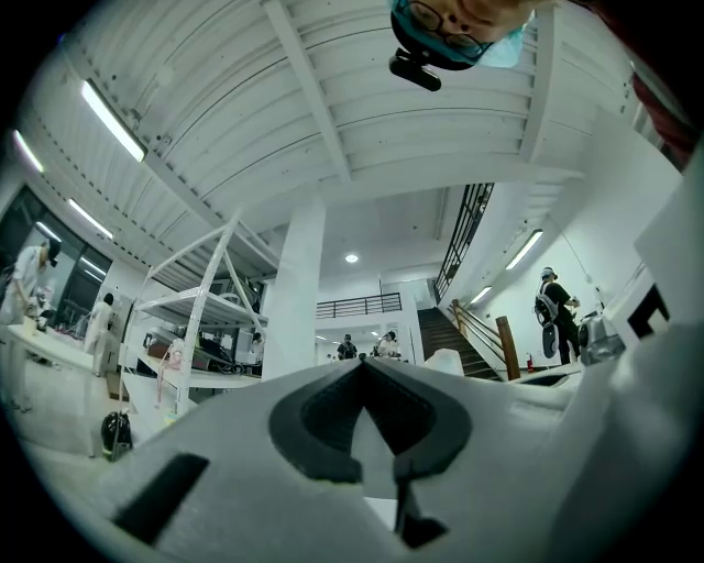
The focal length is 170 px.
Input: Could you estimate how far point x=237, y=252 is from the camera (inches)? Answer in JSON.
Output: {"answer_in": 41.2}
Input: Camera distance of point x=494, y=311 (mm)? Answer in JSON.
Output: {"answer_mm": 4023}
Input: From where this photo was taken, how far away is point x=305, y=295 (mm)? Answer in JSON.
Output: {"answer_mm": 1075}
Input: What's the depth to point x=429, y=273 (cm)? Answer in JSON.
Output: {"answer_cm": 682.9}
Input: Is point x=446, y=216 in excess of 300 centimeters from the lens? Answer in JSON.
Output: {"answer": true}
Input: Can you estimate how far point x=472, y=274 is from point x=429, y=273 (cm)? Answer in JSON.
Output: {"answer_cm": 360.6}
